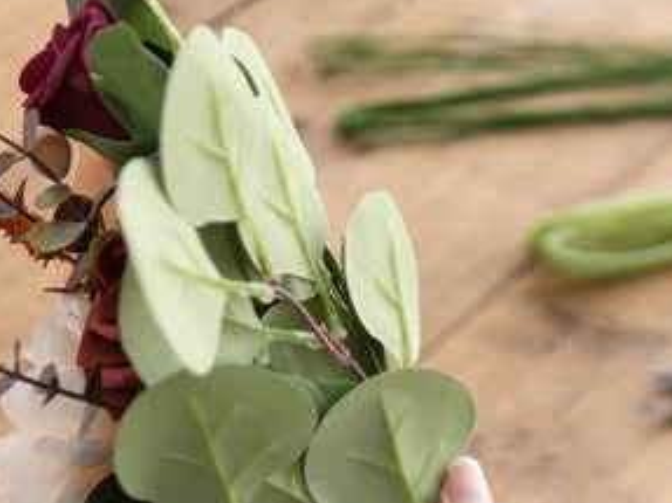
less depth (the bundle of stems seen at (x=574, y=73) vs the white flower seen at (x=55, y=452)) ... The white flower
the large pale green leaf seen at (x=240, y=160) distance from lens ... 63.9 cm
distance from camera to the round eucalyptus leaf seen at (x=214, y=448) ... 63.5 cm
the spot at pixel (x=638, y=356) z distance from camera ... 94.3 cm
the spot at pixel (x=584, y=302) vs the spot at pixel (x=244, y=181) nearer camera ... The spot at pixel (x=244, y=181)
